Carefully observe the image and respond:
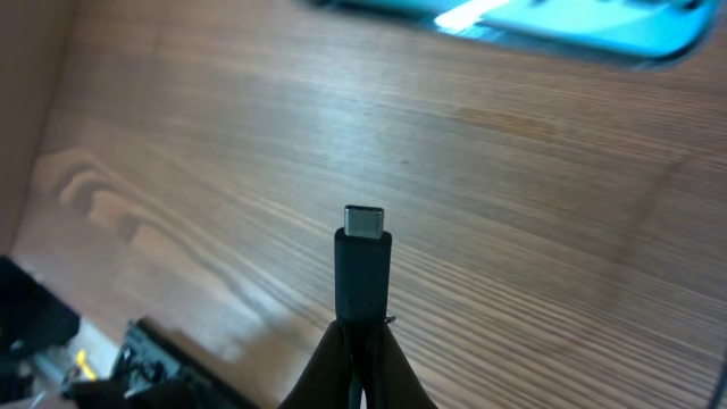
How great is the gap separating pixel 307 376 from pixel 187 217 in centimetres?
46.5

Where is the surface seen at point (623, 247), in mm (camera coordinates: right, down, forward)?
(196, 32, 272)

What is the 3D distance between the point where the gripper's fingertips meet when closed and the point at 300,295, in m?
0.309

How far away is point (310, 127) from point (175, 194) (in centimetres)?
22.4

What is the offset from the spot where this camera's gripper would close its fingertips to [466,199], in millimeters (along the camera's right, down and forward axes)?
(94, -39, 230)

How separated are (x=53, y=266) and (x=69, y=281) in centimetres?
5.5

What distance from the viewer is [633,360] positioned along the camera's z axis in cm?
26.3

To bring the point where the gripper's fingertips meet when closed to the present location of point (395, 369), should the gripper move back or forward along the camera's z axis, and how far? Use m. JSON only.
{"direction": "back", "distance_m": 0.028}

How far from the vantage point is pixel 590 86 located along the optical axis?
0.954 feet

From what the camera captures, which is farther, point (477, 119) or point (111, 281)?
point (111, 281)

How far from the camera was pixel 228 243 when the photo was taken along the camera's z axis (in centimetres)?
44.2

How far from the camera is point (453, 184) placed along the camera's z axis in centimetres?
33.1

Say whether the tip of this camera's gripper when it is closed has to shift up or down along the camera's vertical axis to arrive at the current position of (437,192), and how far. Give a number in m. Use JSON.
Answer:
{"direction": "up", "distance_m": 0.045}

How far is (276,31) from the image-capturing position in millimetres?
442

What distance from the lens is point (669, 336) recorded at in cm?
25.5

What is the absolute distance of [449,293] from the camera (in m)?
0.324

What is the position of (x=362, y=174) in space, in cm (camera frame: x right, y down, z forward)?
(0.3, -2.9, 37.2)

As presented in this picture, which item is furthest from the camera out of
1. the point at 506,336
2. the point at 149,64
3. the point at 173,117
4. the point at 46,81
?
the point at 46,81

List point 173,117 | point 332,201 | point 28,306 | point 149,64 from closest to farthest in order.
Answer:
point 332,201 → point 173,117 → point 149,64 → point 28,306

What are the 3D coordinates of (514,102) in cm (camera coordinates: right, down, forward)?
(13.2, -8.7, 31.5)

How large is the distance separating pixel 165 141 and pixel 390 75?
338mm

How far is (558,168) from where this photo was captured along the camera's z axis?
295 mm

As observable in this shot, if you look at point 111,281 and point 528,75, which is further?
point 111,281

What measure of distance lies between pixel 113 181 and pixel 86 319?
21.6 cm

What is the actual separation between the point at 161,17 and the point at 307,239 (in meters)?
0.424

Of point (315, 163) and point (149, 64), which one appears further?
point (149, 64)

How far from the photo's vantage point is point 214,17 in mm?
494
